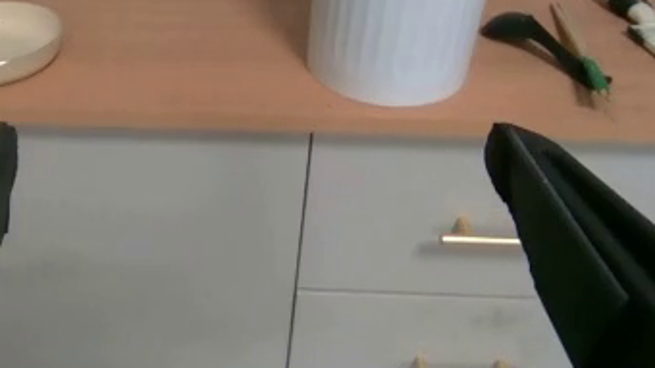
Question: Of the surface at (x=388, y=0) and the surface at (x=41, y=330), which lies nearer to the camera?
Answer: The surface at (x=388, y=0) is in front.

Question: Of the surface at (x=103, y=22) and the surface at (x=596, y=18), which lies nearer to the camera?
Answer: The surface at (x=103, y=22) is in front.

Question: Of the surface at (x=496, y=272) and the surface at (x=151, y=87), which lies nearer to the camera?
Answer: The surface at (x=151, y=87) is in front.

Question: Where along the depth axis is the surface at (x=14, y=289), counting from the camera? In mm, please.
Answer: About 641 mm from the camera.

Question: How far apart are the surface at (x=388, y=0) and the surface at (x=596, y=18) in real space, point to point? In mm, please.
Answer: About 328 mm, straight-line.

